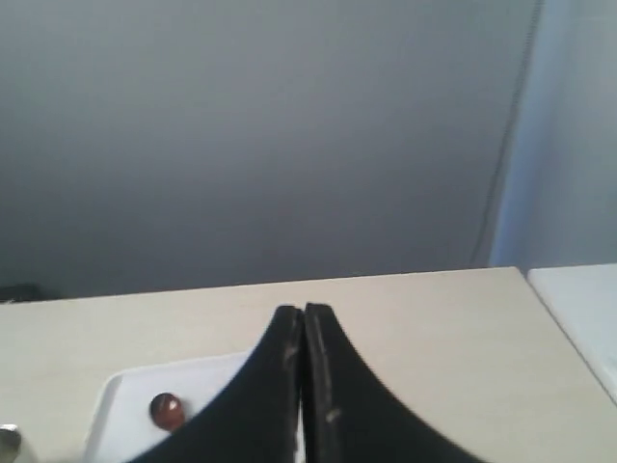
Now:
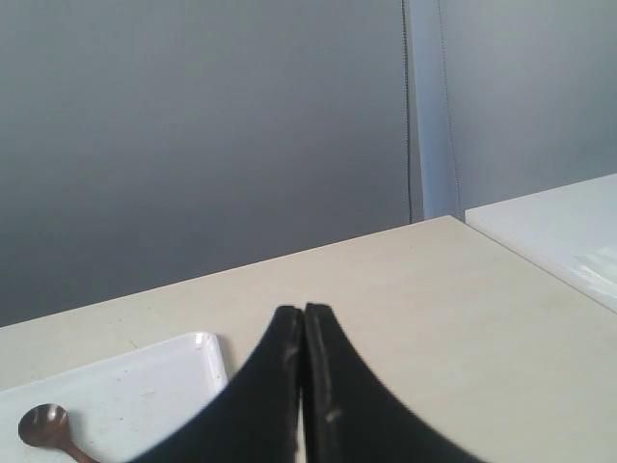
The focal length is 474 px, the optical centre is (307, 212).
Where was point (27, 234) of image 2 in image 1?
[144, 204]
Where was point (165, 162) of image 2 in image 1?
[263, 160]
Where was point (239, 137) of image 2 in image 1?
[332, 145]
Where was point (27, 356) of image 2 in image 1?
[148, 332]
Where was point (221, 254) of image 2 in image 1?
[298, 240]
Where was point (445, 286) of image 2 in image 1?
[491, 355]
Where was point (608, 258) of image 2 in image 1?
out of view
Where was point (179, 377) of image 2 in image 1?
hidden
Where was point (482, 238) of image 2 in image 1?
[537, 306]
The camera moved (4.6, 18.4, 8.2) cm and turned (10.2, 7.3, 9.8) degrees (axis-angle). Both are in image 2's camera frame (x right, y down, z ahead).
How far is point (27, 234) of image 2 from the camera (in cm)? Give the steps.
Same point in image 1: (144, 204)
Lens distortion: small
Corrected for the turn = (144, 204) rotated by (-10.2, -7.3, -9.8) degrees = (78, 326)
Parallax in y = 326 - 234 = 92 px
Pixels from centre = 326 - 212 = 114 px
Depth = (focal length × move down - pixels from centre × move ahead) / parallax = (474 × 18.4 - 114 × 8.2) / 92 = (8721.6 - 934.8) / 92 = 7786.8 / 92 = 84.6 cm
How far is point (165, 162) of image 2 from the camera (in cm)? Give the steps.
Same point in image 1: (263, 160)
Lens distortion: small
Corrected for the turn = (263, 160) rotated by (-10.2, -7.3, -9.8) degrees = (200, 258)
Parallax in y = 258 - 162 = 96 px
Pixels from centre = 258 - 212 = 46 px
Depth = (focal length × move down - pixels from centre × move ahead) / parallax = (474 × 18.4 - 46 × 8.2) / 96 = (8721.6 - 377.2) / 96 = 8344.4 / 96 = 86.9 cm
